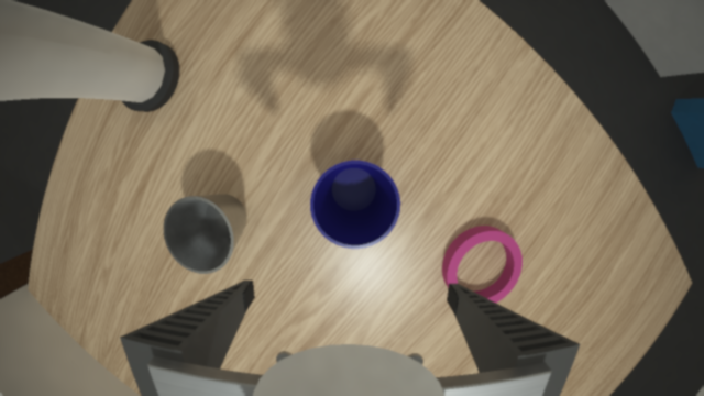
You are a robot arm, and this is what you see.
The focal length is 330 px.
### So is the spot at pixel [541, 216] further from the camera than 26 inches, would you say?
Nope.

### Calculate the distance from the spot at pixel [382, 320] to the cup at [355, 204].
6.2 inches.

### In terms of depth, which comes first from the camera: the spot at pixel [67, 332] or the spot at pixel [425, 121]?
The spot at pixel [425, 121].

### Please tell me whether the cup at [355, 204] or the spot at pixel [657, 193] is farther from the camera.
The spot at pixel [657, 193].

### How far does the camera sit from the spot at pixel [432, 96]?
13.6 inches.

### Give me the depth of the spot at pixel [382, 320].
15.5 inches.

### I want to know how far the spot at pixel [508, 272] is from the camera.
14.5 inches.

